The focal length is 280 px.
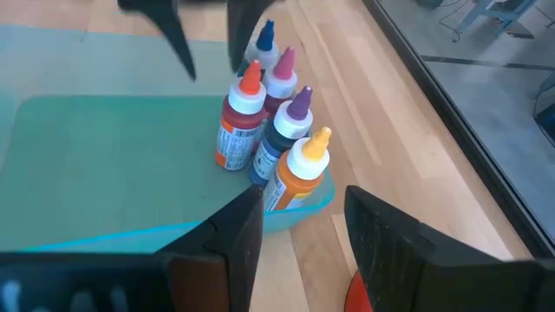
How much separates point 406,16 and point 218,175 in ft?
9.413

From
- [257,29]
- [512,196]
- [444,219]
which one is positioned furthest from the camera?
[257,29]

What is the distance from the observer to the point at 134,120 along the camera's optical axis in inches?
11.08

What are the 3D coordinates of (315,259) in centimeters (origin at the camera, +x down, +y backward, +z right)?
(9.4, -25.5, 3.5)

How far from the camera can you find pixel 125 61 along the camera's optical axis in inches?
10.89

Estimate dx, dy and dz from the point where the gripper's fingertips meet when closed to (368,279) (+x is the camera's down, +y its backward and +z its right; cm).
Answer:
(1.9, 2.4, 1.7)

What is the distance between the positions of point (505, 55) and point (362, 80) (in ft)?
9.704

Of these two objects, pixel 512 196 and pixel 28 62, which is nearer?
pixel 28 62

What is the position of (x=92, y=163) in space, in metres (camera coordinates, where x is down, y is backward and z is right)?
(0.007, -0.246, -0.162)

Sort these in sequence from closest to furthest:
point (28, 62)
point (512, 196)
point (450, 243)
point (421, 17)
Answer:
point (450, 243), point (28, 62), point (512, 196), point (421, 17)

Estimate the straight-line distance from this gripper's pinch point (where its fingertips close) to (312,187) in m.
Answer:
0.097

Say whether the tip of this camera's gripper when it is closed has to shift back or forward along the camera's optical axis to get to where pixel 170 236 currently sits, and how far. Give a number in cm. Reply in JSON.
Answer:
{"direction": "forward", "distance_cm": 9.3}

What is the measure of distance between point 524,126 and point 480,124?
41.7cm

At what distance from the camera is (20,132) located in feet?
0.796

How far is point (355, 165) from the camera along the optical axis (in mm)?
331

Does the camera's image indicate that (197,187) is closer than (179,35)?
No

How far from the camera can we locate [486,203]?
1.163ft

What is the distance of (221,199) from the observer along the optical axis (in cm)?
26.1

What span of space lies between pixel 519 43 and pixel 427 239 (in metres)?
3.610

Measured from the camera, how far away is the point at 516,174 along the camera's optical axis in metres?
1.675

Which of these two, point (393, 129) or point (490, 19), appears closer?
point (393, 129)

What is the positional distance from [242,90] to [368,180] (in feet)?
0.621

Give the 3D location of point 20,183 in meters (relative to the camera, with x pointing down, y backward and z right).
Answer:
(0.022, -0.220, -0.202)

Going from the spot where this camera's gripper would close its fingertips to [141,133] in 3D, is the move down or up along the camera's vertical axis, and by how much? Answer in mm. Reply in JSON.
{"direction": "up", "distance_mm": 40}

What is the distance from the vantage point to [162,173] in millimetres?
258

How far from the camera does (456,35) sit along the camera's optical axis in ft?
8.436

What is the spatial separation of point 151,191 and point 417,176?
30.3 centimetres
